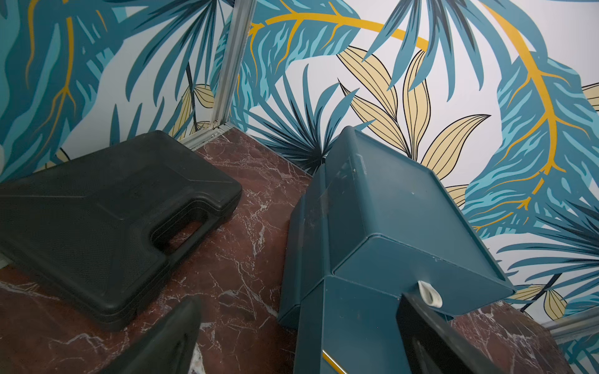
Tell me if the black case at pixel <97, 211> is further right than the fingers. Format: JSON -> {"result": false}
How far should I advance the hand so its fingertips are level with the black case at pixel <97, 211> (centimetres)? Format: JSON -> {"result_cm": 14.1}
